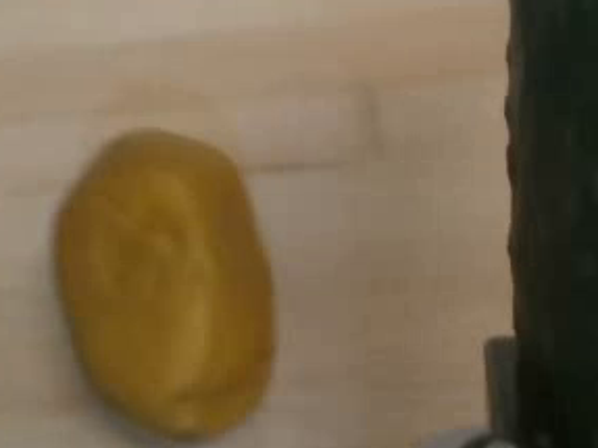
In reality, the potato seen at column 163, row 282 is 0.063 metres wide.
The longest measurement of the potato seen at column 163, row 282 is around 0.090 metres.
